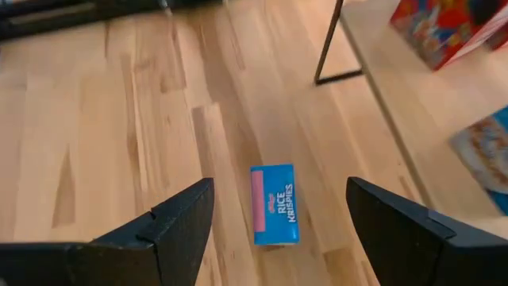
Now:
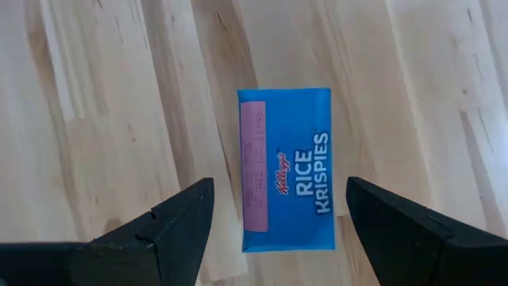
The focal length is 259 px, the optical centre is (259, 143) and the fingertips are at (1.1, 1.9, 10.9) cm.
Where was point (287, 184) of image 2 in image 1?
[273, 208]
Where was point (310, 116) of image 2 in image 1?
[283, 176]
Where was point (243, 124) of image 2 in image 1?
[253, 182]
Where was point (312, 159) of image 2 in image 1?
[285, 196]
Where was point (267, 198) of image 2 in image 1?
[265, 215]
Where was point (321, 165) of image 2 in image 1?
[289, 199]
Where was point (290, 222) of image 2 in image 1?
[276, 227]
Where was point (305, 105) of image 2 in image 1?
[281, 171]
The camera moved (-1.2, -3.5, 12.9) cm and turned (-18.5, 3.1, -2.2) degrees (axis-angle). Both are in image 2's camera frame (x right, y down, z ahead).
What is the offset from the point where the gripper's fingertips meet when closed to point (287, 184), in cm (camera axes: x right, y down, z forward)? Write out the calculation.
Match in image 1: (273, 208)
Lens distortion: small
Without the rotation = (273, 208) rotated by (18.5, -3.1, 2.2) degrees = (258, 123)
Shift in y = 123 − 184 = -61 px
Pixels from centre = 123 − 143 = -20 px
Depth = (focal length × move down − pixels from centre × move ahead) ÷ shift = (259 × (-3.5) − (-20) × 12.9) ÷ (-61) = (-906.5 − (-258)) ÷ (-61) = -648.5 ÷ (-61) = 10.6 cm
Right of the camera = (x − centre x) × depth ÷ focal length = (287 − 259) × 10.6 ÷ 259 = 1.1 cm
Down from the camera = (y − centre y) × depth ÷ focal length = (184 − 143) × 10.6 ÷ 259 = 1.7 cm
Offset = (right, down, depth) − fingertips = (1.1, 1.7, 10.6) − (1.1, 1.9, 10.9) = (0.0, -0.2, -0.3) cm
Would closing now pinch that exact spot? yes
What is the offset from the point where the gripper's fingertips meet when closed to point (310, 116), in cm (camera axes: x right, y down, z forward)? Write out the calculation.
Match in image 1: (283, 176)
Lens distortion: small
Without the rotation = (283, 176) rotated by (18.5, -3.1, 2.2) degrees = (269, 92)
Shift in x = 269 − 310 = -41 px
Pixels from centre = 269 − 259 = 10 px
Depth = (focal length × move right − pixels from centre × move ahead) ÷ shift = (259 × (-1.2) − 10 × 12.9) ÷ (-41) = (-310.8 − 129) ÷ (-41) = -439.8 ÷ (-41) = 10.7 cm
Right of the camera = (x − centre x) × depth ÷ focal length = (310 − 259) × 10.7 ÷ 259 = 2.1 cm
Down from the camera = (y − centre y) × depth ÷ focal length = (116 − 143) × 10.7 ÷ 259 = -1.1 cm
Offset = (right, down, depth) − fingertips = (2.1, -1.1, 10.7) − (1.1, 1.9, 10.9) = (1.0, -3.0, -0.2) cm
Would closing now pinch that exact spot? no
